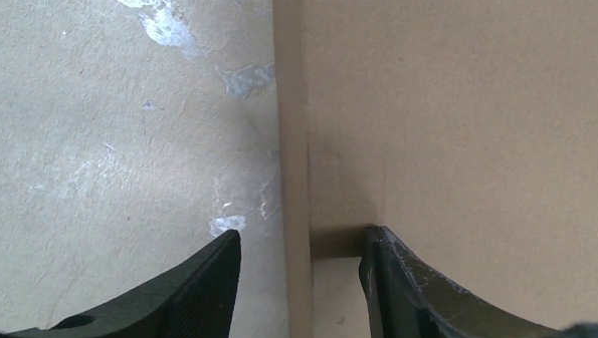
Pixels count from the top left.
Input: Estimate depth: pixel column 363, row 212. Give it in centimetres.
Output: That's 15.2 cm.
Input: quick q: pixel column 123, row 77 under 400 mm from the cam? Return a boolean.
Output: True
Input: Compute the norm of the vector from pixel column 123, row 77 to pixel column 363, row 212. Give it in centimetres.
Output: They're about 10.8 cm apart.
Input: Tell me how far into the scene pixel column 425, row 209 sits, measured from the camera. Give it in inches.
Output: Around 6.1 in.
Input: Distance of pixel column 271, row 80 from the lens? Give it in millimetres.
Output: That's 185 mm.
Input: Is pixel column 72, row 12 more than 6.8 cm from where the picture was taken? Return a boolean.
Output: True
